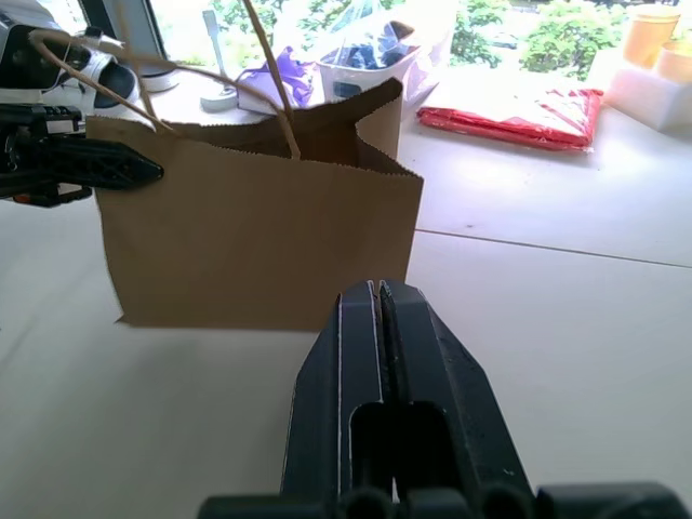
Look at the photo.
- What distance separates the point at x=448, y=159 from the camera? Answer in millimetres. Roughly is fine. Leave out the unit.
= 495
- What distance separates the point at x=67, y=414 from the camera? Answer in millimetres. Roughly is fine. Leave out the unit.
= 278
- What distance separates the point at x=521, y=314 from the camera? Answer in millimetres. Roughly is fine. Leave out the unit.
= 316
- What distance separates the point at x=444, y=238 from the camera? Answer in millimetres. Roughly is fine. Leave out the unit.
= 384
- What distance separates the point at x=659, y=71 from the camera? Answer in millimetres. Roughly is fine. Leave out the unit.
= 515
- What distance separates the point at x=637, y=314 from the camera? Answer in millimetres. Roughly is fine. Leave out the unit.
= 315
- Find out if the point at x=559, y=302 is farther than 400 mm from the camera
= Nope
